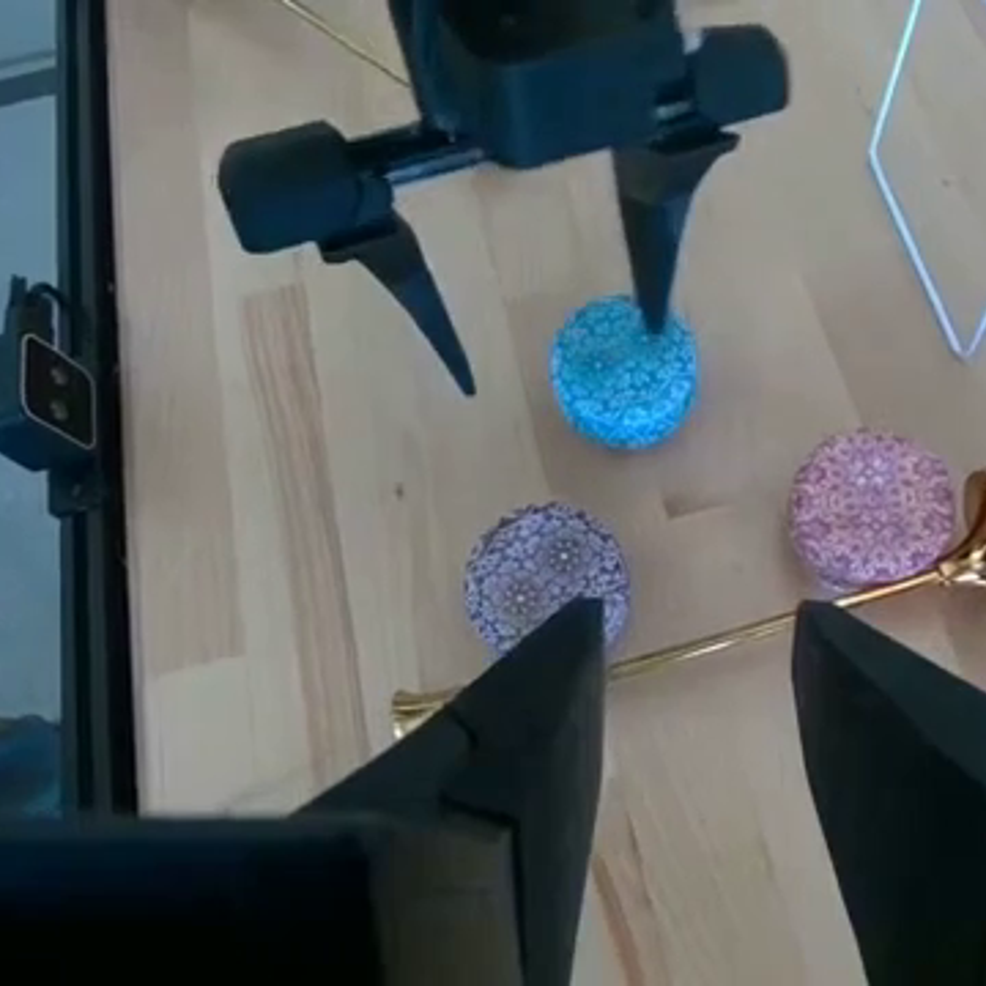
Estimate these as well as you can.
**I want a half-size crop that excludes the part of the pink tin at pixel x=875, y=508. Which half do I discard, left or right?
(A) right
(B) left**
(A) right

**Is the pink tin at pixel x=875, y=508's pixel x-coordinate greater than half the image width?
(A) no
(B) yes**
(B) yes

